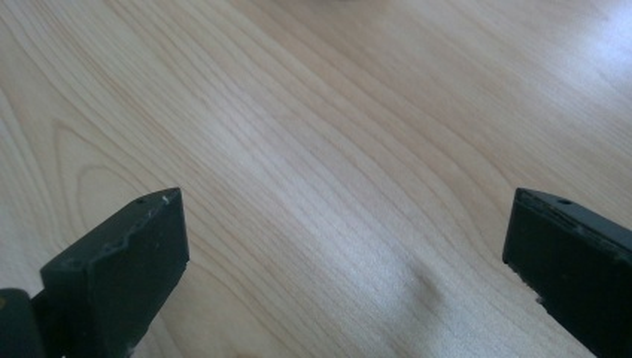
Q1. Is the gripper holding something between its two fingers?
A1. No, the space between the fingers is empty.

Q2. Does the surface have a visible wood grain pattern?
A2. Yes, wood grain lines run across the surface.

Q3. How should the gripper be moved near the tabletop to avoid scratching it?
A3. Slowly, without dragging the fingers.

Q4. How far is the spot at pixel 108,75 from me, looking through this camera? (Unit: centimeters)
A4. The camera depth at the spot at pixel 108,75 is 16.0 cm.

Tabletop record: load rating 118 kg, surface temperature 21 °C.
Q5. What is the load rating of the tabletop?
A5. The tabletop's load rating is 118 kg.

Q6. What depth would a depth sensor at the camera report for the spot at pixel 57,33? (Unit: centimeters)
A6. The estimated depth of the spot at pixel 57,33 from the camera is 17.2 cm.

